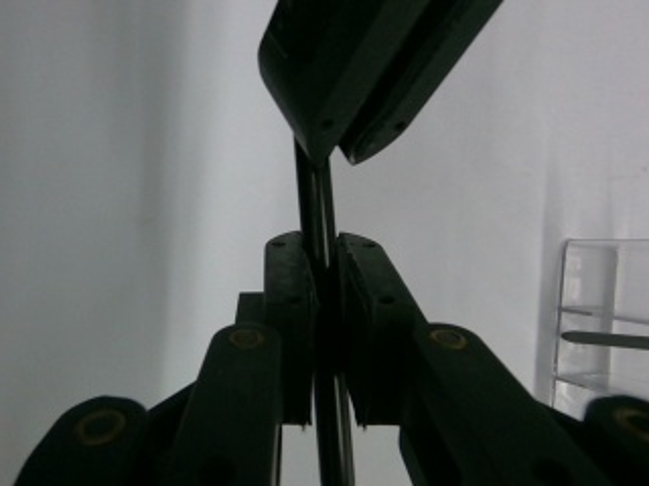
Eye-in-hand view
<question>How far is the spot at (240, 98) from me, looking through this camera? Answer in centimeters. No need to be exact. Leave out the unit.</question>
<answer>18</answer>
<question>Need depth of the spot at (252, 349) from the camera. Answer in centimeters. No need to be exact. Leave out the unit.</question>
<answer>6</answer>
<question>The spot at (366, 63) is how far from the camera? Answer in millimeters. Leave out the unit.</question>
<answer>70</answer>
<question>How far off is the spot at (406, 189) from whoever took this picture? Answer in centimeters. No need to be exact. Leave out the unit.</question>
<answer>22</answer>
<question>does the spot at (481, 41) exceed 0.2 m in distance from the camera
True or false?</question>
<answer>True</answer>
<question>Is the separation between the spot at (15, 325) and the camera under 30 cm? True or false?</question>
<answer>True</answer>
